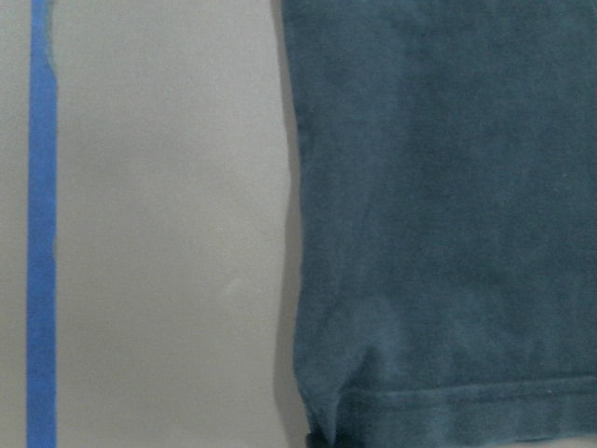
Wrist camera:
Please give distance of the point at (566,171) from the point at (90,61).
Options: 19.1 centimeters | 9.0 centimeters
19.1 centimeters
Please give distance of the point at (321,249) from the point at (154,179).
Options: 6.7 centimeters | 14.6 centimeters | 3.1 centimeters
6.7 centimeters
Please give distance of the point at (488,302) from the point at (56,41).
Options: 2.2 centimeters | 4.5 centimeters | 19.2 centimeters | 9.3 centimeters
19.2 centimeters
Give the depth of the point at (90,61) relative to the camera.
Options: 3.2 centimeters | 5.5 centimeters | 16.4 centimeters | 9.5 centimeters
16.4 centimeters
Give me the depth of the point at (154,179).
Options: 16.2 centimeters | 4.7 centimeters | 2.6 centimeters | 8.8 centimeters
16.2 centimeters
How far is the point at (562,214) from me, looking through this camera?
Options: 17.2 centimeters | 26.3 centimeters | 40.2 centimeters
17.2 centimeters
